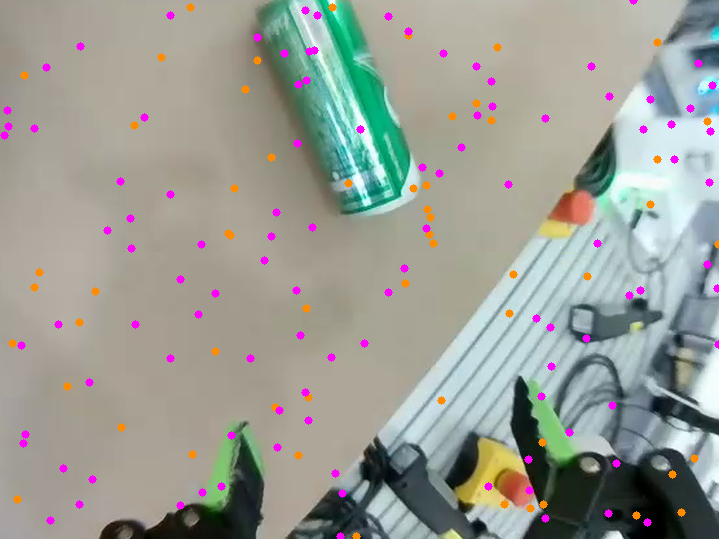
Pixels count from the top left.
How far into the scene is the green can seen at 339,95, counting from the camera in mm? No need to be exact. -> Its depth is about 237 mm.
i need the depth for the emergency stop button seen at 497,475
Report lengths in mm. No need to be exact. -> Somewhere near 515 mm.
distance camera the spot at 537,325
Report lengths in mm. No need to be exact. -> It's 586 mm away.
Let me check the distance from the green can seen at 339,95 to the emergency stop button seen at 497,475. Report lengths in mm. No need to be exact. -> Roughly 475 mm in a straight line.
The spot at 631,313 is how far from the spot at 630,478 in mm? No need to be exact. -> approx 672 mm
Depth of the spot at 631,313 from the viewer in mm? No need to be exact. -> Approximately 650 mm.
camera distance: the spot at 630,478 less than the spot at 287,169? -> Yep.
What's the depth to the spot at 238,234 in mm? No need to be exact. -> The spot at 238,234 sits about 269 mm away.
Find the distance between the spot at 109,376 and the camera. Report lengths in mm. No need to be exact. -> Depth: 244 mm.
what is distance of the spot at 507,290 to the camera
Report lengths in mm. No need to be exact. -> The depth is 552 mm.
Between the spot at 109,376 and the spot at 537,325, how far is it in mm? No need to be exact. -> Best guess: 513 mm.
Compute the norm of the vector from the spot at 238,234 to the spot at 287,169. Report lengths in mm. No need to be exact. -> About 49 mm apart.
